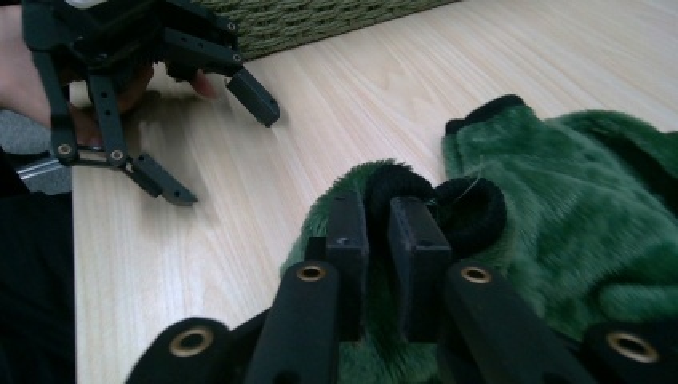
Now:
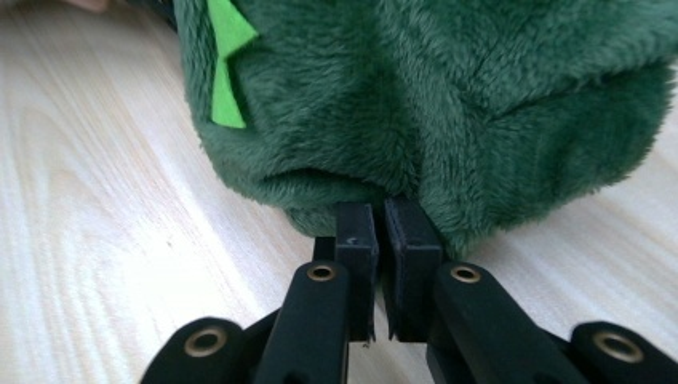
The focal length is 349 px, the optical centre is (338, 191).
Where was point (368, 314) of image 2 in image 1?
on the gripper
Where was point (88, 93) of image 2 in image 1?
[236, 219]
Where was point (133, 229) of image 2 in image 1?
hidden
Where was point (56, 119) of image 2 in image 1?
[211, 236]
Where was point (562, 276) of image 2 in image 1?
out of view
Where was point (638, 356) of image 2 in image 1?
on the gripper
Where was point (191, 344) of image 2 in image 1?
on the gripper
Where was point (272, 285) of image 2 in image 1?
out of view
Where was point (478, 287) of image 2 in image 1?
on the gripper
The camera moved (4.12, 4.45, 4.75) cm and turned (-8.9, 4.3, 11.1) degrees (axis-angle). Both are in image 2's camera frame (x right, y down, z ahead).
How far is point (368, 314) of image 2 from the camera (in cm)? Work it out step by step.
In image 1: it moves with the camera, so can't triangulate
Depth by eye ≈ 7.4 cm
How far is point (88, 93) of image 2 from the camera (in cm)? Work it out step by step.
In image 1: (236, 219)
Lens distortion: small
Corrected for the turn = (236, 219) rotated by (8.9, -4.3, -11.1) degrees = (210, 187)
Shift in x = 210 - 88 = 122 px
Pixels from centre = 210 - 338 = -128 px
Depth = (focal length * move right - pixels from centre * move ahead) / shift = (349 * 4.12 - (-128) * 4.75) / 122 = (1437.88 - (-608)) / 122 = 2045.88 / 122 = 16.8 cm
